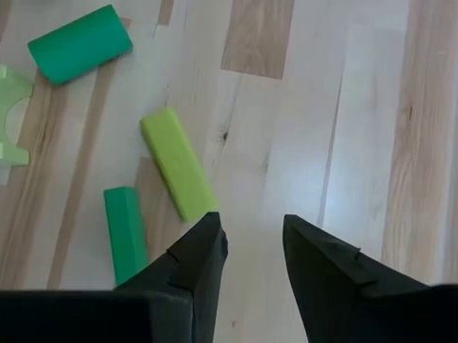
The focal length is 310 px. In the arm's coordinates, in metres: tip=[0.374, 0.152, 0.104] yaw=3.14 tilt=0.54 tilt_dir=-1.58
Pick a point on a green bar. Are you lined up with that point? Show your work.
Green bar: at (125, 233)
Spot straight below the gripper: (239, 228)
Gap right in the image ≈ -0.068 m
Gap up in the image ≈ -0.004 m
Image right, in the arm's axes = (cos(yaw), sin(yaw)) = (cos(3.14), sin(3.14)) = (-1.000, 0.002)
Image up, in the arm's axes = (-sin(yaw), cos(yaw)) = (-0.002, -1.000)
Move = gap right · image right + gap up · image up = -0.068 · (-1.000, 0.002) + (-0.004) · (-0.002, -1.000) = (0.068, 0.004) m
Target = tip + move = (0.374, 0.152) + (0.068, 0.004) = (0.442, 0.156) m
Distance to move = √(0.068² + 0.004²) = 0.068 m
Lined up (within 0.02 m)? 0.068 ≥ 0.02, so no
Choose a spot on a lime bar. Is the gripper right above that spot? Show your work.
Lime bar: at (178, 162)
Spot straight below the gripper: (239, 228)
Gap right in the image ≈ -0.040 m
Gap up in the image ≈ 0.042 m
Image right, in the arm's axes = (cos(yaw), sin(yaw)) = (cos(3.14), sin(3.14)) = (-1.000, 0.002)
Image up, in the arm's axes = (-sin(yaw), cos(yaw)) = (-0.002, -1.000)
Move = gap right · image right + gap up · image up = -0.040 · (-1.000, 0.002) + 0.042 · (-0.002, -1.000) = (0.040, -0.042) m
Target = tip + move = (0.374, 0.152) + (0.040, -0.042) = (0.414, 0.110) m
Distance to move = √(0.040² + (-0.042)²) = 0.058 m
Lined up (within 0.02 m)? 0.058 ≥ 0.02, so no
